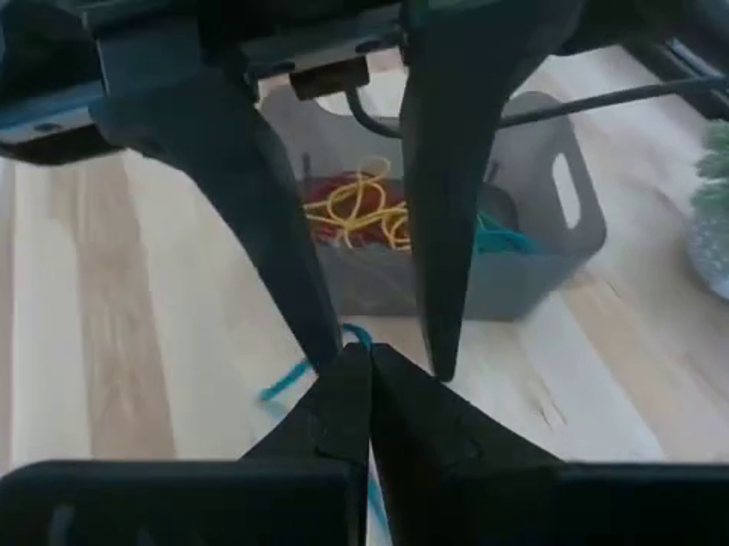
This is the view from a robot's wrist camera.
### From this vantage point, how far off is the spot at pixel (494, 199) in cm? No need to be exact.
39

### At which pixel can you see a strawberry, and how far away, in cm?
Strawberry not found

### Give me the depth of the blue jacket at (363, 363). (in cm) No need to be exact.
Not found

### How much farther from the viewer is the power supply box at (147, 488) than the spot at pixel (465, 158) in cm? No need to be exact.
Not in the image

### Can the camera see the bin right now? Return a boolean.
True

